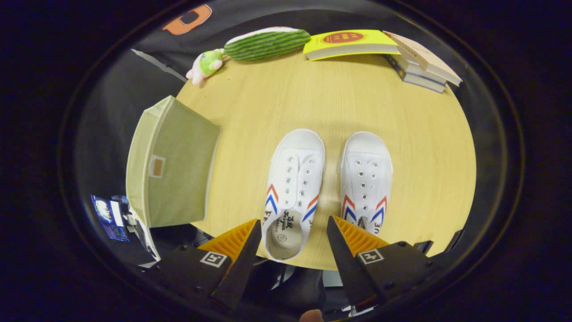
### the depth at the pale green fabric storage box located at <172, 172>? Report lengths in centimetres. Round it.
approx. 21 cm

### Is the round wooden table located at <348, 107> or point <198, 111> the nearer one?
the round wooden table located at <348, 107>

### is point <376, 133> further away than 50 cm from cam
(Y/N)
N

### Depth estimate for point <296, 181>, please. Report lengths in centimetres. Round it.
approx. 21 cm

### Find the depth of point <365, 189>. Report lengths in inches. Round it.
approx. 7 in

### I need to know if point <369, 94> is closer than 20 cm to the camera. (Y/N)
N

